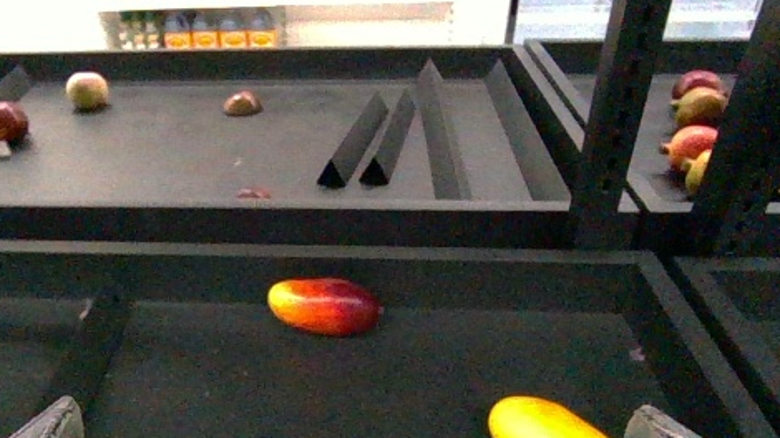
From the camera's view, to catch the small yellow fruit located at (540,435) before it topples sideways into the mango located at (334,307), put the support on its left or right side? Left.
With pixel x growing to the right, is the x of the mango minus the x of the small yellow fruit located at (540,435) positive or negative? Negative.
